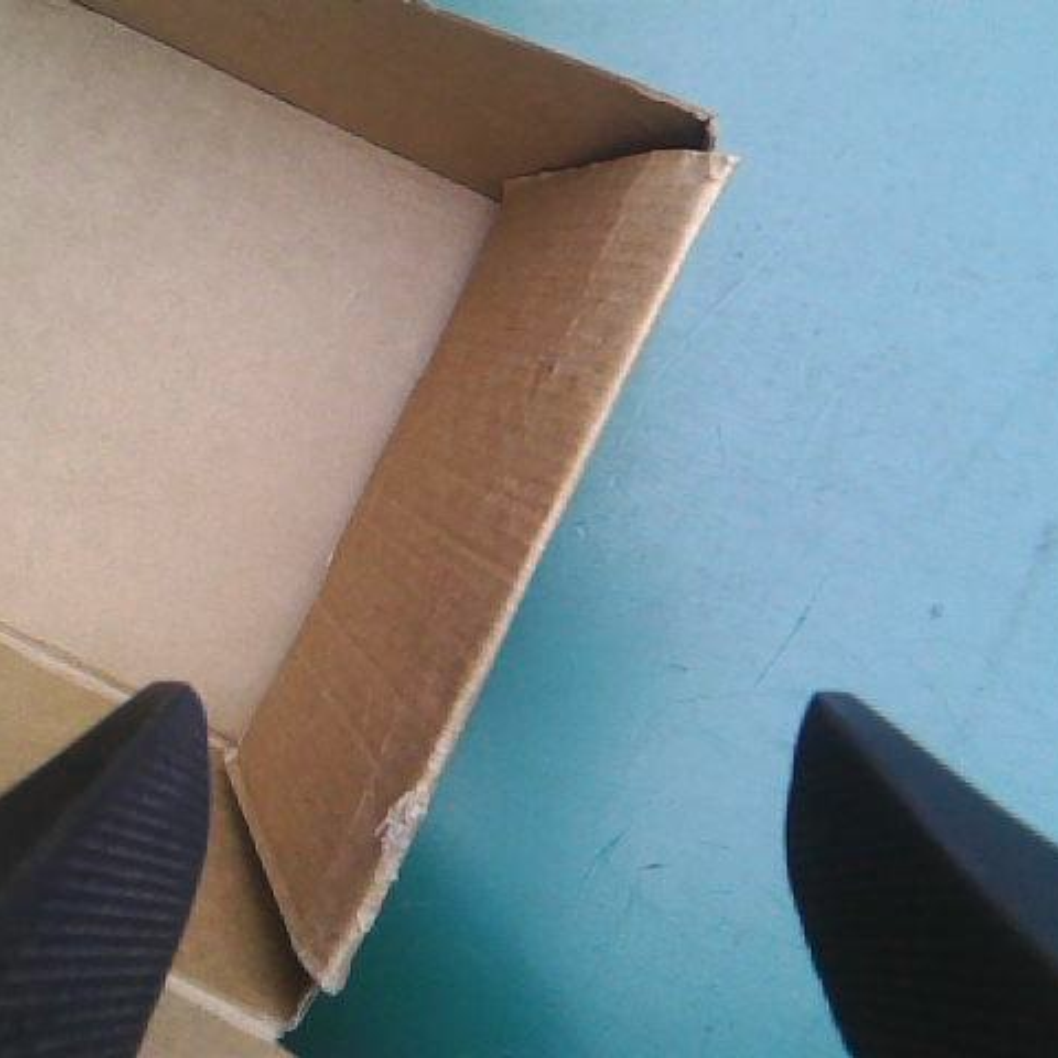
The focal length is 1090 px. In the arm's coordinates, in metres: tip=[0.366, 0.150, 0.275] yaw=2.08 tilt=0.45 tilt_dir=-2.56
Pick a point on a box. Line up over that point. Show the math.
Box: pixel (217, 325)
Spot straight below the gripper: (511, 644)
Offset right in the picture: about -0.088 m
Offset up in the picture: about 0.091 m
Picture right, in the arm's axes = (cos(yaw), sin(yaw)) = (cos(2.08), sin(2.08)) = (-0.487, 0.873)
Picture up, in the arm's axes = (-sin(yaw), cos(yaw)) = (-0.873, -0.487)
Move = offset right * picture right + offset up * picture up = -0.088 * (-0.487, 0.873) + 0.091 * (-0.873, -0.487) = (-0.037, -0.121) m
Target = tip + move = (0.366, 0.150) + (-0.037, -0.121) = (0.329, 0.029) m
Distance to move = sqrt((-0.037)^2 + (-0.121)^2) = 0.127 m
Lined up already (within 0.02 m)? 0.127 >= 0.02, so no
